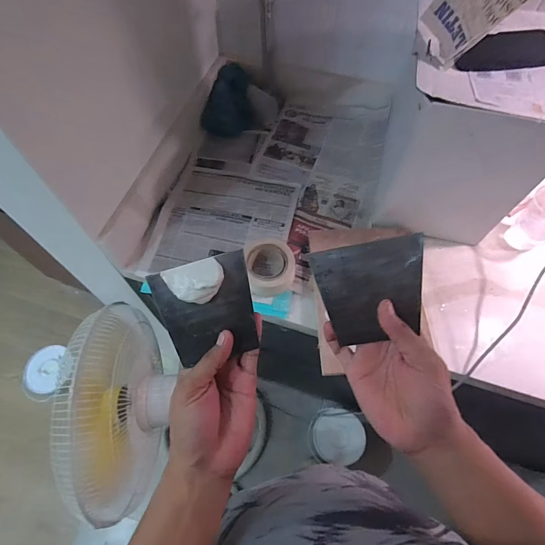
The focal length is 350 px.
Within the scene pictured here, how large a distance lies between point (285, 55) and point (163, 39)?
12.77 inches

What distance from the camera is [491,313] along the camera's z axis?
2.242ft

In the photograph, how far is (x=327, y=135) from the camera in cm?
88.7

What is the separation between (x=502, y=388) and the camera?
0.614 metres

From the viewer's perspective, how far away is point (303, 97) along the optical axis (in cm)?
92.2

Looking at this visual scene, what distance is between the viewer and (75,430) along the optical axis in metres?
0.558

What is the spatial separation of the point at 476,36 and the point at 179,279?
56.5 cm

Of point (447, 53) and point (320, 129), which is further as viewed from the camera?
point (320, 129)

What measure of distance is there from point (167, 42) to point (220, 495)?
77.4 centimetres

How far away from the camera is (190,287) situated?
32.3 centimetres

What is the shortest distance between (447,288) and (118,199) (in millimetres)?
680

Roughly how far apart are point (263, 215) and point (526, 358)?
57.8 cm

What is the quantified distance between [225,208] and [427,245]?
1.507 ft

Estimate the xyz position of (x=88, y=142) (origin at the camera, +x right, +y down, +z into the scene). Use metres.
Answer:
(-0.307, -0.217, 0.576)

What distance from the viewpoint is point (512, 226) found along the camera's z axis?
749 millimetres

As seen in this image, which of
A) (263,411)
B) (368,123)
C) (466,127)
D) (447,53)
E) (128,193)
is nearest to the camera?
(466,127)

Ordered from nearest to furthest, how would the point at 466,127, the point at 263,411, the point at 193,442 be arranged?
the point at 193,442
the point at 466,127
the point at 263,411

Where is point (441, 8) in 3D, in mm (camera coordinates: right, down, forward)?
(277, -433, 567)

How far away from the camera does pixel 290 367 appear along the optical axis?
1371 millimetres

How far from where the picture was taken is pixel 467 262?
74.2cm

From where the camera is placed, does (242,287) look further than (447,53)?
No

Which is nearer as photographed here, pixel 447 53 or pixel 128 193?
pixel 447 53

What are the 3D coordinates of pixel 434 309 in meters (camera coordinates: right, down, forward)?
(0.323, 0.073, 0.686)
